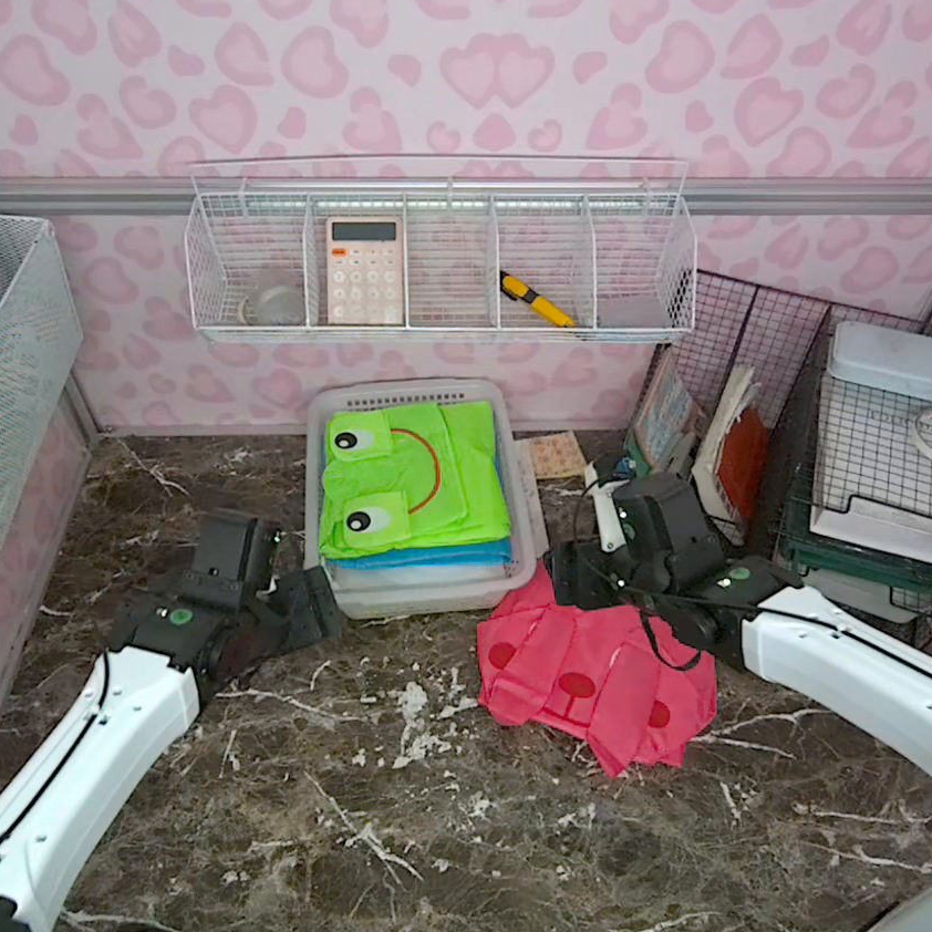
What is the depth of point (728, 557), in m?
1.068
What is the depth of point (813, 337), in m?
1.069
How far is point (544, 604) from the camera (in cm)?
101.1
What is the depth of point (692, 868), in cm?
83.7
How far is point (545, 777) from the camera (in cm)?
89.8
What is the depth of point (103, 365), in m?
1.189
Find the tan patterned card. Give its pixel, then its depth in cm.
(553, 456), 119.1 cm
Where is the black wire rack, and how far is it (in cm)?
(890, 456), 91.4 cm
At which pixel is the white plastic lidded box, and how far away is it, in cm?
(893, 473), 89.8 cm
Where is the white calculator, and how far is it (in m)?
(364, 279), 0.959 m
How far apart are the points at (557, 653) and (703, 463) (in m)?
0.297
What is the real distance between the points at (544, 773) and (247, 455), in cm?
61.7
